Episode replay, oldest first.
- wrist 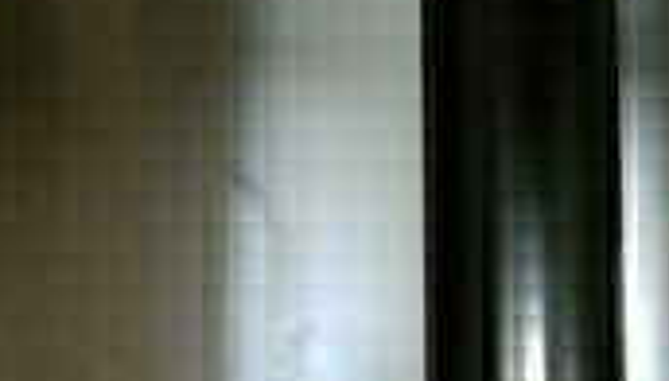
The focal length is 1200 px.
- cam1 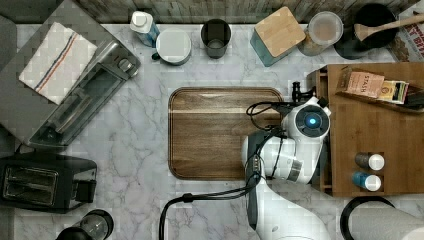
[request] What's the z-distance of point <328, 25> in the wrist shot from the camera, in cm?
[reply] 21.1cm or so.
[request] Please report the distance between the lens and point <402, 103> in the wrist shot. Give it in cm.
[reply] Roughly 20.8cm from the viewpoint.
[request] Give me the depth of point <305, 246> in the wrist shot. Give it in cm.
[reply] Somewhere near 21.1cm.
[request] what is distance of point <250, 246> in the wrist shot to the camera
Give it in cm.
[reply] It's 21.3cm away.
